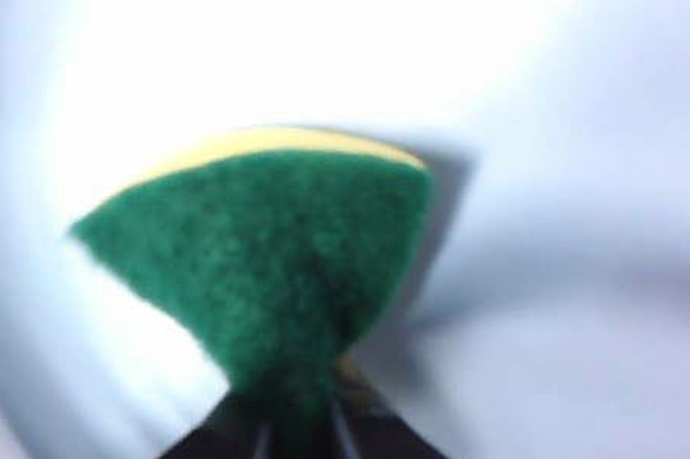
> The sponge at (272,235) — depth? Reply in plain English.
Measured from the camera, the sponge at (272,235) is 12.8 cm away.
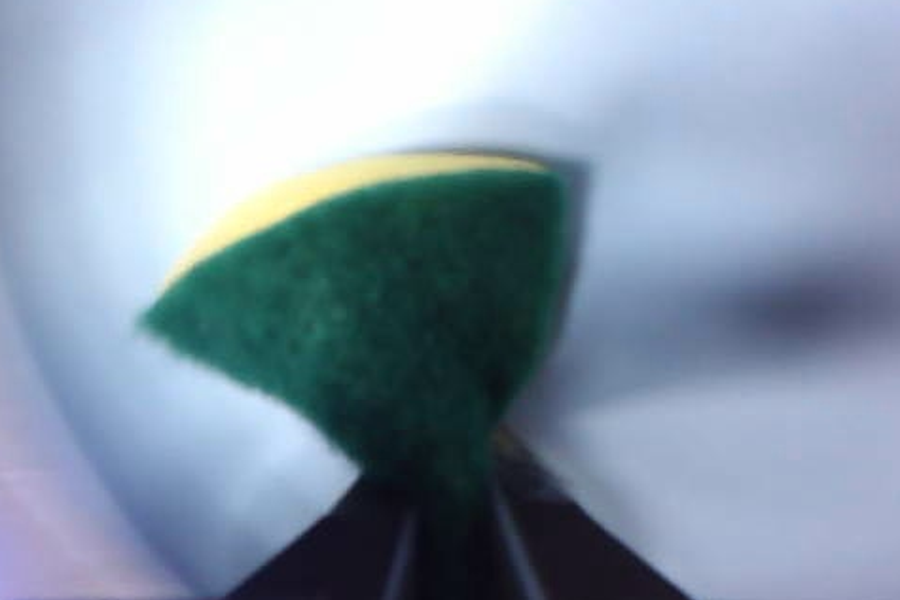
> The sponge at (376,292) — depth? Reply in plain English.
Measured from the camera, the sponge at (376,292) is 12.8 cm away.
